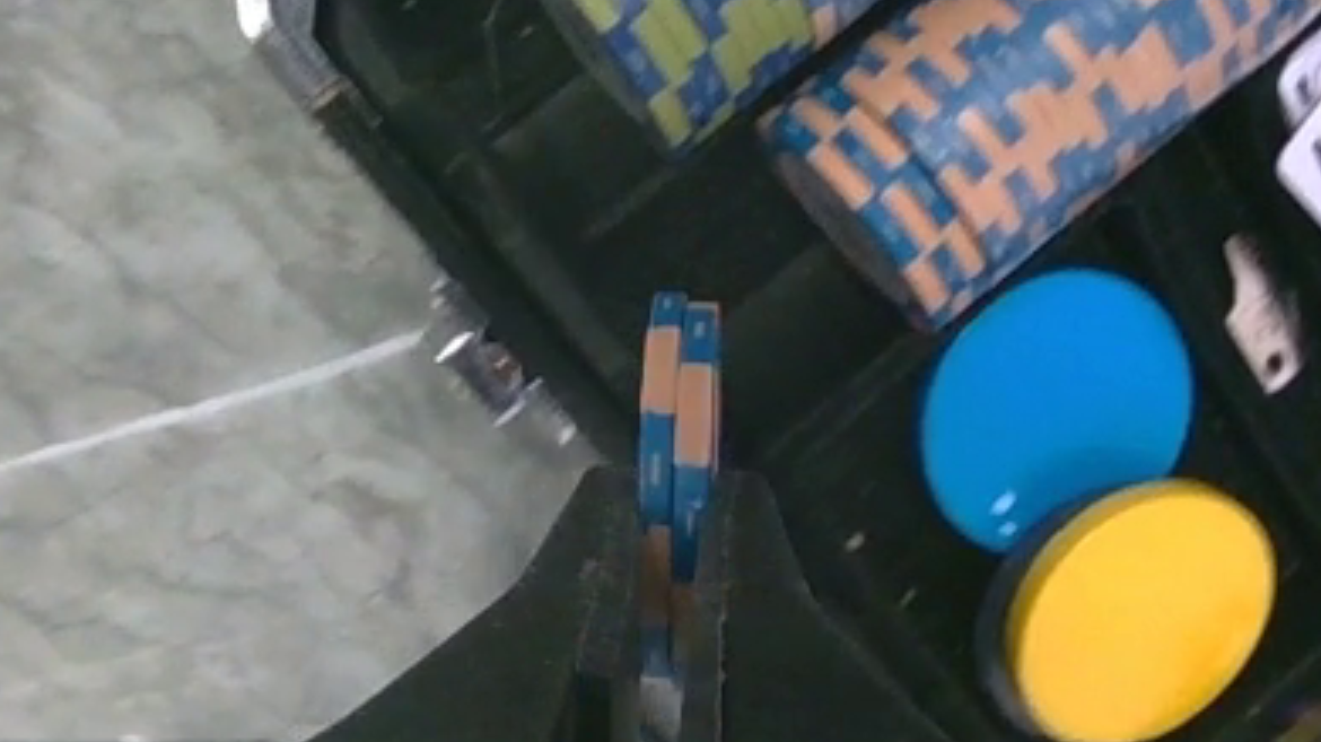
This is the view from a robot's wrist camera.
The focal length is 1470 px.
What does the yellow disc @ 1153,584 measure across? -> 5.0 centimetres
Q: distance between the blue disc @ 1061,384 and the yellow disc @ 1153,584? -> 3.8 centimetres
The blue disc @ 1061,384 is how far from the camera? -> 24.6 centimetres
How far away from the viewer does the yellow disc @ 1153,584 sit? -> 24.8 centimetres
